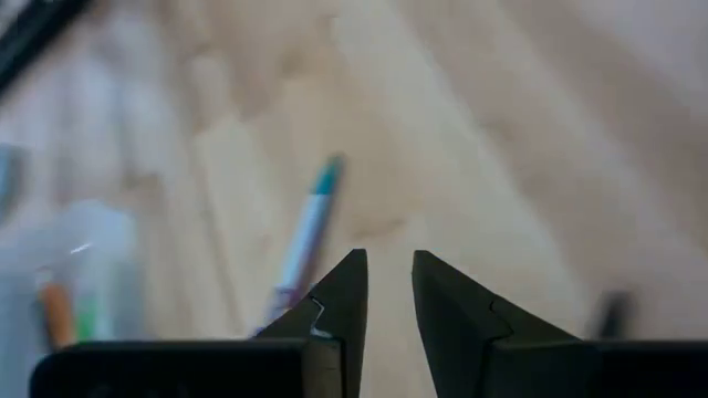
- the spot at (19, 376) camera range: 28.1cm.
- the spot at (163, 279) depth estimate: 26.6cm.
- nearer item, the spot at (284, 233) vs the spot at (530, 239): The spot at (530, 239).
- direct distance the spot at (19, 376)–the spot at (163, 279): 14.6cm.
